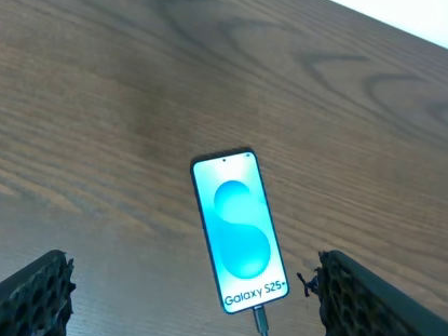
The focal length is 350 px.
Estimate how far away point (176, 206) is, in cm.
36.4
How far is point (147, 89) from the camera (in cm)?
38.4
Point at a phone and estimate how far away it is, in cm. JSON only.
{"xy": [247, 264], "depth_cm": 35.9}
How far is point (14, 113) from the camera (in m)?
0.346
